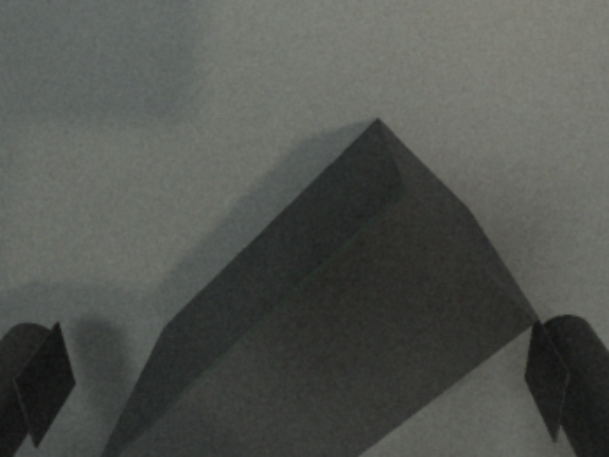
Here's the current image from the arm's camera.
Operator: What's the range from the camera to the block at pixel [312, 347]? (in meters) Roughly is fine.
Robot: About 0.10 m.
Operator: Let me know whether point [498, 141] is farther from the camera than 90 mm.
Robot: Yes.
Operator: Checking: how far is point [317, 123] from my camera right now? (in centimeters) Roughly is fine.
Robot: The camera is 14 cm from point [317, 123].
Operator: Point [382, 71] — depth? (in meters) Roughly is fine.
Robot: About 0.13 m.
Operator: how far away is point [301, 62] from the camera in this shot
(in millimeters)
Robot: Close to 130 mm.
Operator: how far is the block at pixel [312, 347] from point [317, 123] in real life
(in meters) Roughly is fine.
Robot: Just about 0.06 m.
